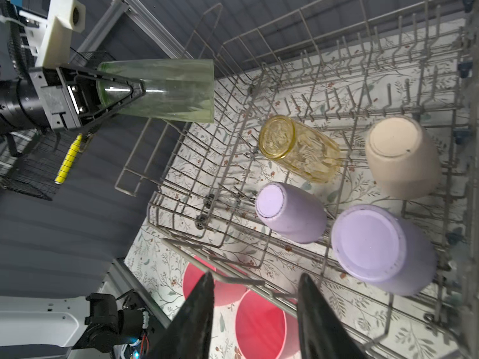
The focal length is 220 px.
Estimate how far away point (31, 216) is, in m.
0.593
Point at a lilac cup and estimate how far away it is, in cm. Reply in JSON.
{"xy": [383, 249], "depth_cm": 17.6}
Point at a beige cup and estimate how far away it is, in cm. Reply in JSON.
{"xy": [400, 148], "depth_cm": 22.2}
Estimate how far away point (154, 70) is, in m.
0.265
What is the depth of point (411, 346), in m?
0.259
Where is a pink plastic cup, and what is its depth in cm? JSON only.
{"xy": [228, 292], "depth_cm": 37.5}
